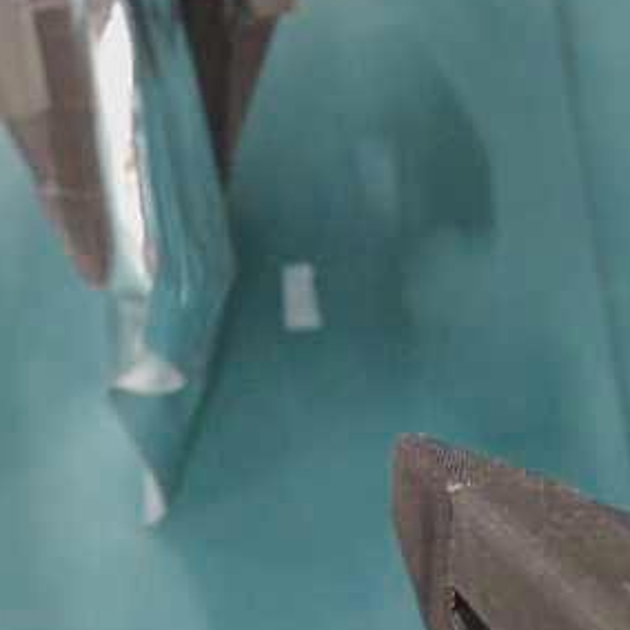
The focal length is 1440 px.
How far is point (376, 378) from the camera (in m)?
0.396
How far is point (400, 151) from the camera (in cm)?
41.3
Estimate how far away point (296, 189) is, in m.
0.409
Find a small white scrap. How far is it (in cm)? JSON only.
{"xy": [302, 298], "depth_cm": 40.1}
